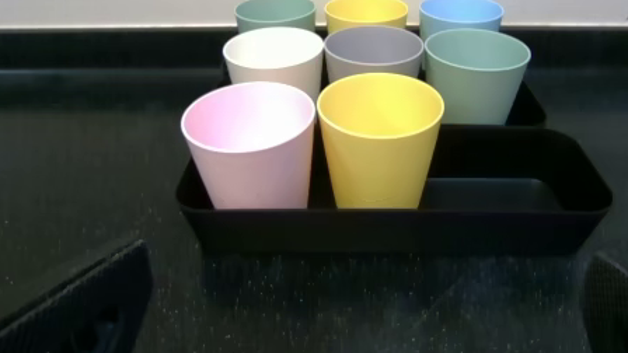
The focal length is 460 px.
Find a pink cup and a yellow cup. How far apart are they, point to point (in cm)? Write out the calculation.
Pink cup: at (247, 123), depth: about 28.6 cm
Yellow cup: at (381, 109), depth: about 29.5 cm
Difference in the image plane: about 8.6 cm
Depth difference = 29.5 - 28.6 = 0.9 cm
Distance = sqrt(difference in the image plane^2 + depth difference^2) = sqrt(8.6^2 + 0.9^2) = 8.6 cm
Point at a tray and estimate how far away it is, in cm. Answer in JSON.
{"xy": [517, 196], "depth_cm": 32.6}
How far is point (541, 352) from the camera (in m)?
0.23
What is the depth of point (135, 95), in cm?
45.9
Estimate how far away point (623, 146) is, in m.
0.38
